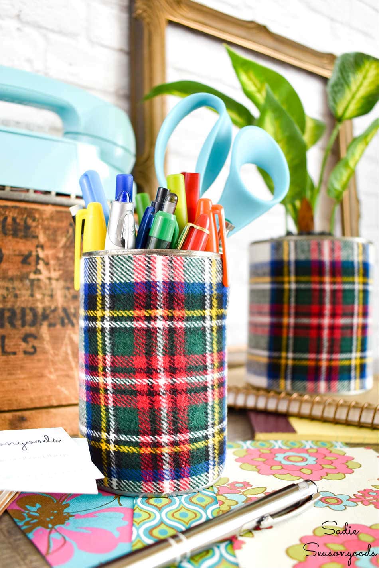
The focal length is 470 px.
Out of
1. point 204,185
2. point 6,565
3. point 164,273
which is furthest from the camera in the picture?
point 204,185

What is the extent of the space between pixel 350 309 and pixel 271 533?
0.29 m

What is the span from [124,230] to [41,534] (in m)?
0.17

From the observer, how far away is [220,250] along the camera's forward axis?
1.19 ft

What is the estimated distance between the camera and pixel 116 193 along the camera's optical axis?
0.31m

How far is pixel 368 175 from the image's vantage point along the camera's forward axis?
2.85 feet

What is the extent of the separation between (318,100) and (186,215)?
588 millimetres

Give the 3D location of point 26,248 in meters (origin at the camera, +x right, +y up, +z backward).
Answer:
(-0.14, 0.03, -0.39)

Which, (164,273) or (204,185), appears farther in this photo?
(204,185)

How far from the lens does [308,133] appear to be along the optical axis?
611mm

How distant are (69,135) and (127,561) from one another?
0.37 m

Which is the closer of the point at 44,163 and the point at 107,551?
the point at 107,551

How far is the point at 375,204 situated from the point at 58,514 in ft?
2.62

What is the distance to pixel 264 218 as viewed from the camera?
2.42 feet

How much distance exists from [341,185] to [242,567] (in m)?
0.43

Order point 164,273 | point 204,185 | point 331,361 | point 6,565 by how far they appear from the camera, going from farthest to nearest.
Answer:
point 331,361 → point 204,185 → point 164,273 → point 6,565

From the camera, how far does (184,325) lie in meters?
0.28

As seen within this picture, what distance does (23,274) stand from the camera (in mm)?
385

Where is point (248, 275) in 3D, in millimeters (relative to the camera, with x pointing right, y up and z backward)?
(69, 10, -546)

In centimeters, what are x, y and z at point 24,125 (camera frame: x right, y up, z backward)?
(-18, 17, -50)

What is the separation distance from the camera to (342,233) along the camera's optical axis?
81cm

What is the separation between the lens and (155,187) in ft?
1.92
